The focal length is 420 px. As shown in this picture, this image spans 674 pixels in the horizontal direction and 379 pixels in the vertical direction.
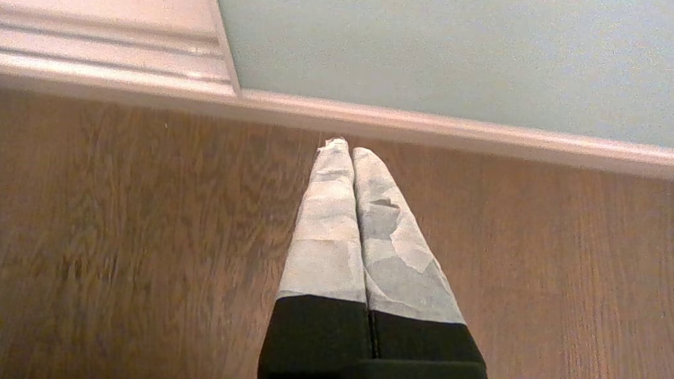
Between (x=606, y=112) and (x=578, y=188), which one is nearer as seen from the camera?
(x=606, y=112)

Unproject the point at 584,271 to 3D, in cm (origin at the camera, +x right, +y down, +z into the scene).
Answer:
(39.8, 13.2, 70.0)

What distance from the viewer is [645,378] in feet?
2.20

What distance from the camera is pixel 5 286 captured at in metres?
0.60

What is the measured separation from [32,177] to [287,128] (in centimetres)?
41.8

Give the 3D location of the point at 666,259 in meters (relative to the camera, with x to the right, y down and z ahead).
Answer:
(0.541, 0.114, 0.720)

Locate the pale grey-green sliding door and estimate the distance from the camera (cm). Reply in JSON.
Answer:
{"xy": [465, 29], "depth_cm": 43.6}

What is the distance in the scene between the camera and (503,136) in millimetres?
657

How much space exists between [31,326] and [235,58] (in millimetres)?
495

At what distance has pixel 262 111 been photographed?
671 mm

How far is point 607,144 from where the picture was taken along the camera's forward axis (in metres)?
0.66

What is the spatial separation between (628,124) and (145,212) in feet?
2.37

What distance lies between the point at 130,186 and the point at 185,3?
306 mm

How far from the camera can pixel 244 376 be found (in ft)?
2.00

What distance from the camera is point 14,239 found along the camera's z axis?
2.017ft

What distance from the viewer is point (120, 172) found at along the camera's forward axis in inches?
25.80
